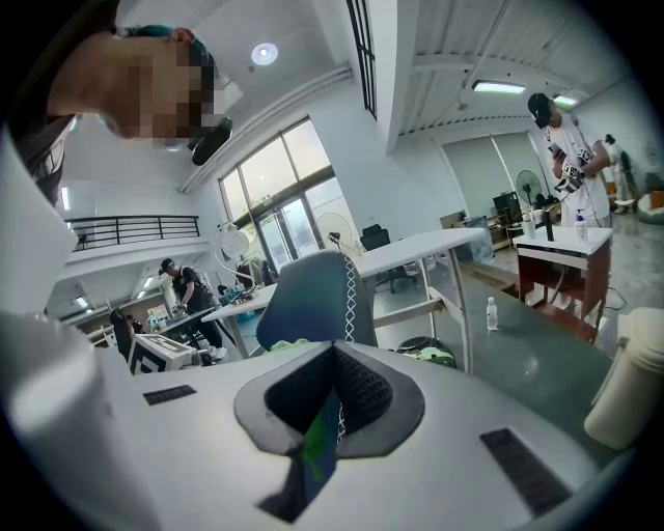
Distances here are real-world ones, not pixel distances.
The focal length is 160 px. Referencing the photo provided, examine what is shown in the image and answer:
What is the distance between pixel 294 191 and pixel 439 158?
3.410 m

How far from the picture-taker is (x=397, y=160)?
9.152ft

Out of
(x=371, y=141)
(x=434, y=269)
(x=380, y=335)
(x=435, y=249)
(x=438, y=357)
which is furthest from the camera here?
(x=371, y=141)

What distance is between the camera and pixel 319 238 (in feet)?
12.279

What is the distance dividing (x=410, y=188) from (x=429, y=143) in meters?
1.150

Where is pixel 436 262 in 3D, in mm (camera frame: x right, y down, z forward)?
(1832, -18, 2508)

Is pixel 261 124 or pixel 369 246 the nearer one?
pixel 369 246

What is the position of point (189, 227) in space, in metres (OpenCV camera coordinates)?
(-4.557, -1.151, 3.886)

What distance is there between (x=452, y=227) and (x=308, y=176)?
3430 mm

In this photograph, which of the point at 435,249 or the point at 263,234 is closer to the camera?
the point at 435,249

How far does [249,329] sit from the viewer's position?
2663mm

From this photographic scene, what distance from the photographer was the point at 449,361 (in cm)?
52.5

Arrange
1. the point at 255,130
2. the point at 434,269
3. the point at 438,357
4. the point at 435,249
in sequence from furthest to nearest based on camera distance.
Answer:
the point at 255,130
the point at 434,269
the point at 438,357
the point at 435,249

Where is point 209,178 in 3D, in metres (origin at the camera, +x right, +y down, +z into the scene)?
(-3.906, -2.680, 3.826)

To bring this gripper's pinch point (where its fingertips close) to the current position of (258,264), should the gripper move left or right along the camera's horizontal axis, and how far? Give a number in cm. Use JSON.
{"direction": "left", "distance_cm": 189.0}

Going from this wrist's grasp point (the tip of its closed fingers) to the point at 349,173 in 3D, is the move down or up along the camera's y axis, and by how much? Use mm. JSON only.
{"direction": "up", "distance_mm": 1995}

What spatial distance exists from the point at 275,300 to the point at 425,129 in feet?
13.935

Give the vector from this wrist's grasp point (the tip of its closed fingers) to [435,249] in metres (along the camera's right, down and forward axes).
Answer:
(0.259, -0.089, 0.242)

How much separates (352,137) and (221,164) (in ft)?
12.480

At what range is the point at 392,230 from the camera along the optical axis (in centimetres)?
308.4

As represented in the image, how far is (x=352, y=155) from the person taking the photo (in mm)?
3004

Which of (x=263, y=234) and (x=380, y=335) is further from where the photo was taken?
(x=263, y=234)

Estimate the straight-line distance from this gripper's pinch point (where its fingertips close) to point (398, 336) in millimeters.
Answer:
1350

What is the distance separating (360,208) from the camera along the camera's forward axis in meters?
3.173

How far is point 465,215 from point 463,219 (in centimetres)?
10.6

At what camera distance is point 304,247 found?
389.0cm

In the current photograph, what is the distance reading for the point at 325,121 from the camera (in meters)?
2.994
